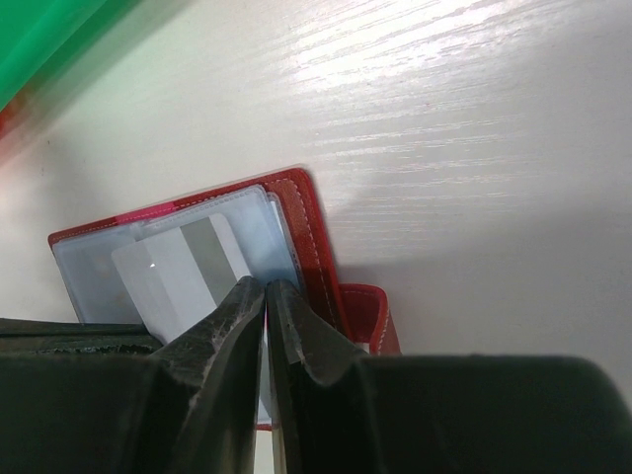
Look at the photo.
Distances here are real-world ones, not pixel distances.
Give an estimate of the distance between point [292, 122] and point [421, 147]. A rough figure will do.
Looks like 4 centimetres.
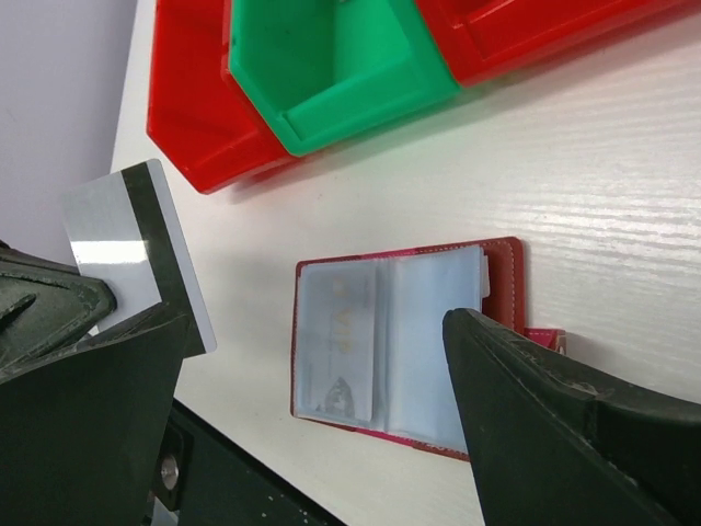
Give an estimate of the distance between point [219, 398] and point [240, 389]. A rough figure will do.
Looks like 3 centimetres.
